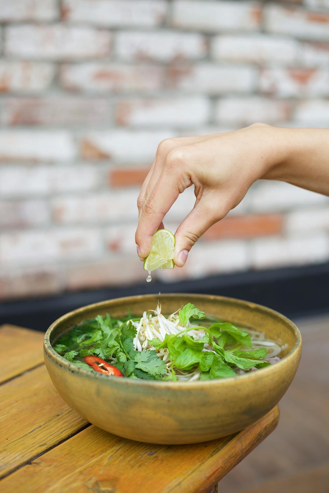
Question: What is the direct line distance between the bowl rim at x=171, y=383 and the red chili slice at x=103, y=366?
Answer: I'd say 0.10 metres.

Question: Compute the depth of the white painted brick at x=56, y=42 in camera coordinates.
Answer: The depth is 1.21 metres.

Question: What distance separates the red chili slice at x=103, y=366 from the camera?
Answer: 0.64 metres from the camera.

